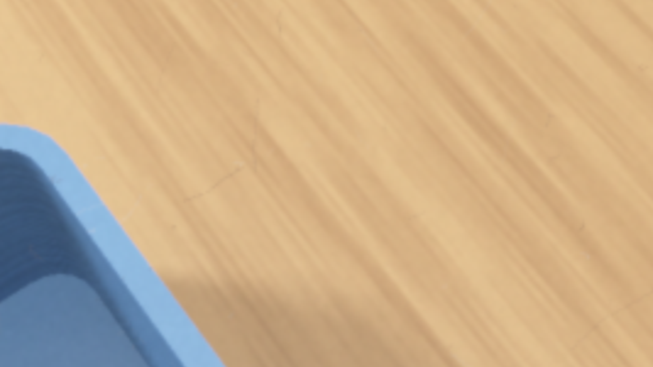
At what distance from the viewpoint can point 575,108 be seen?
0.809 feet

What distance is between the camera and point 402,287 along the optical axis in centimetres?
22.8

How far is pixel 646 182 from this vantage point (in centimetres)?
23.8

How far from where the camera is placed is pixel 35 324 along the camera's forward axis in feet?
0.730

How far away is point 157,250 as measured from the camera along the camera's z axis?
233 mm

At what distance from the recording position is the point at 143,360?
0.718ft

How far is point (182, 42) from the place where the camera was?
25.6 centimetres

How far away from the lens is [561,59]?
253 millimetres

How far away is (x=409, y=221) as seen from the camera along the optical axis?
0.235 meters
